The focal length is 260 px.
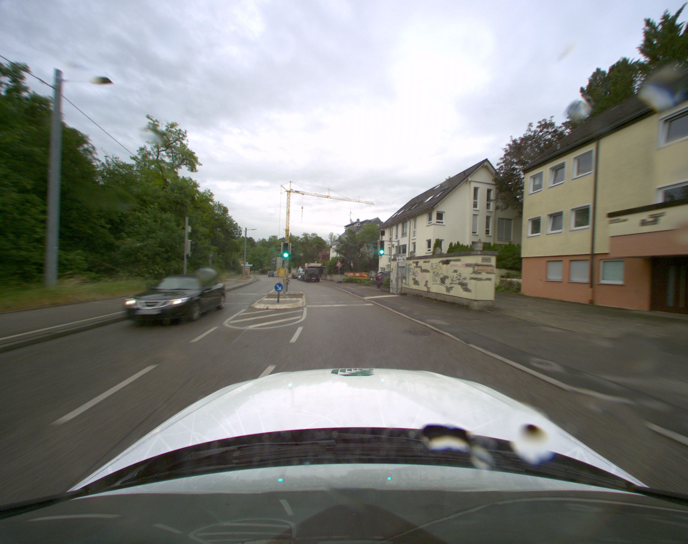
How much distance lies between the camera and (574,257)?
521 inches

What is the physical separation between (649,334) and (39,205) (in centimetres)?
2356

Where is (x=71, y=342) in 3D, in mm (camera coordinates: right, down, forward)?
(-6054, 1553, 5609)

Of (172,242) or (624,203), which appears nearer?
(624,203)

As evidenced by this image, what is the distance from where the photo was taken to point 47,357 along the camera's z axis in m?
4.62

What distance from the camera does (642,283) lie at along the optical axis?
1040 centimetres

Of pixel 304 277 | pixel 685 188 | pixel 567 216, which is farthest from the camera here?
pixel 304 277

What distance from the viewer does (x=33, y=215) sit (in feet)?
37.0

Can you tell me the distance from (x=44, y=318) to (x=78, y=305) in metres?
2.77

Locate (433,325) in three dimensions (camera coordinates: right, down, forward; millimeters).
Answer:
(2331, 1496, 7056)

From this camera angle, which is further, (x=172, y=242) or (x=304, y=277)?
(x=304, y=277)

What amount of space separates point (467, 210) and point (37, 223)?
30.1m

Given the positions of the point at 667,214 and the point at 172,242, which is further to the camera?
the point at 172,242

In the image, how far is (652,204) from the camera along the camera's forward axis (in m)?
10.1

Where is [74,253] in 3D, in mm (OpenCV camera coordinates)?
(-15133, -947, 14231)

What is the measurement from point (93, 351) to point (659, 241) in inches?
635

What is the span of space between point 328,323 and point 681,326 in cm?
991

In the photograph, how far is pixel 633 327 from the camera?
6.89 m

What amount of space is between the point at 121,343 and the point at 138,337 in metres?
0.54

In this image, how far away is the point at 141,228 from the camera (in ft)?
62.8

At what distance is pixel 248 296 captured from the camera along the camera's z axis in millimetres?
16003

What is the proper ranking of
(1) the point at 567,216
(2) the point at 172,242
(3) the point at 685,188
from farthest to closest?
(2) the point at 172,242
(1) the point at 567,216
(3) the point at 685,188

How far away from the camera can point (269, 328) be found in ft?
23.0
